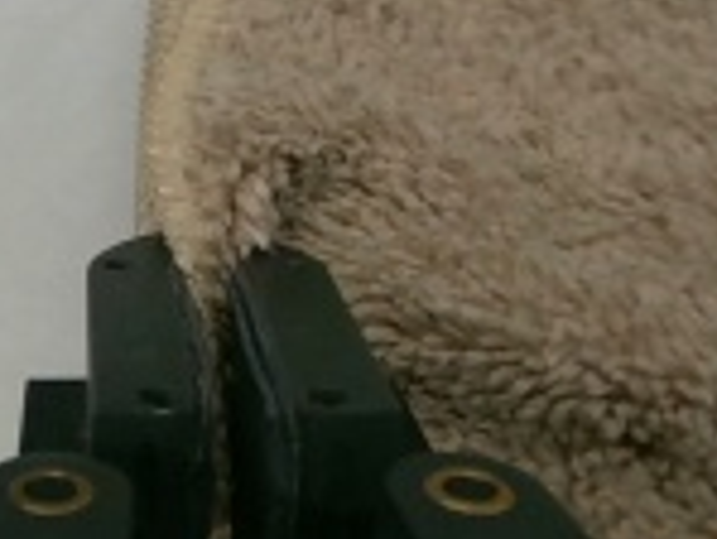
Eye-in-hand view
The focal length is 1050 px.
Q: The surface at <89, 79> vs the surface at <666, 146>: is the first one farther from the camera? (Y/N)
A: Y
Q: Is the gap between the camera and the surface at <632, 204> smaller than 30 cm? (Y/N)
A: Y
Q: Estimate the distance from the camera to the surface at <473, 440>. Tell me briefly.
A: Depth: 10.8 cm.
